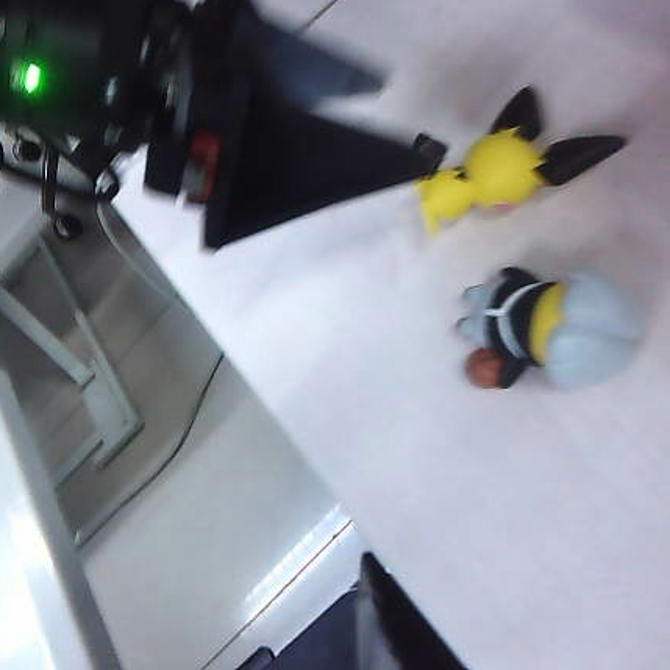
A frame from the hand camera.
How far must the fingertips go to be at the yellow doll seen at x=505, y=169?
Roughly 0.232 metres.
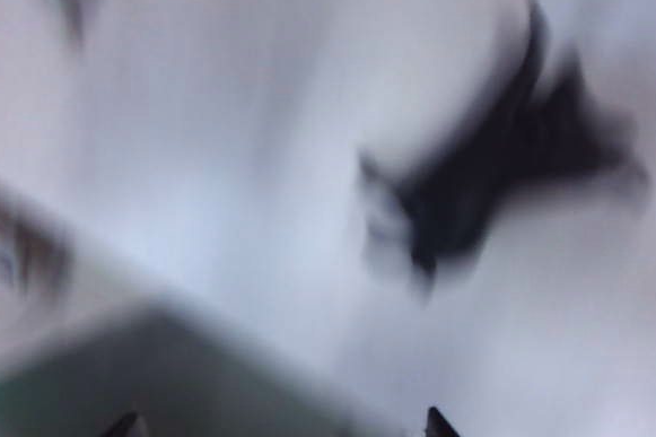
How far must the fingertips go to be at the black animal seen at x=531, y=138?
Roughly 0.082 metres.
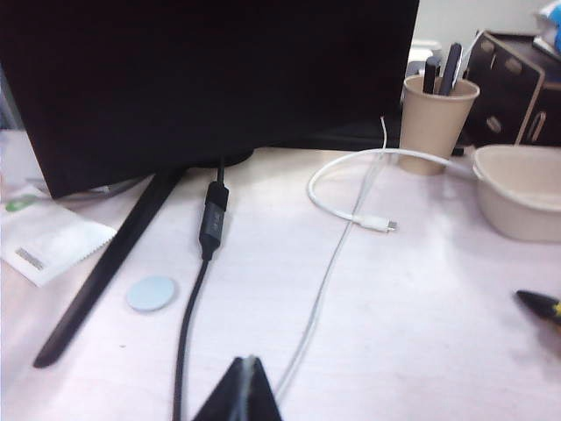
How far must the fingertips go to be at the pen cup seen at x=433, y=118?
Roughly 0.378 metres.
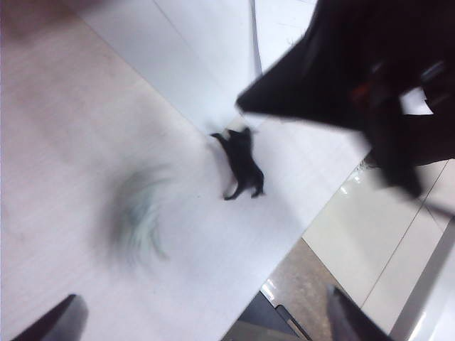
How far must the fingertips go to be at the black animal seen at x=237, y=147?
Roughly 0.174 metres.
